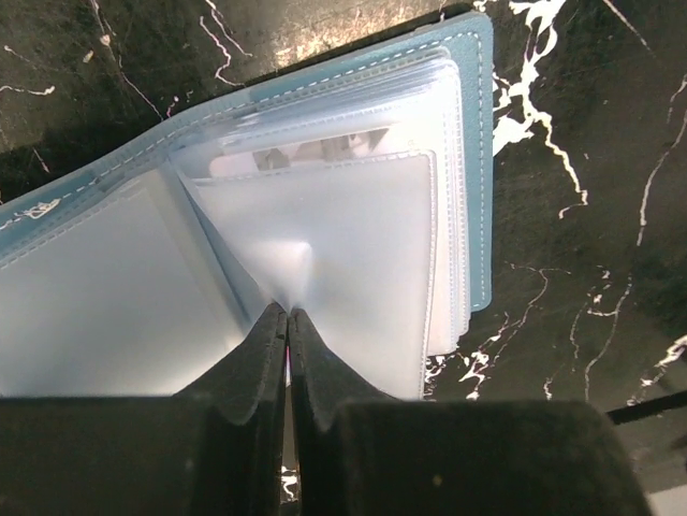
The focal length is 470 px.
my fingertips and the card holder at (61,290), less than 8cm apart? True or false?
True.
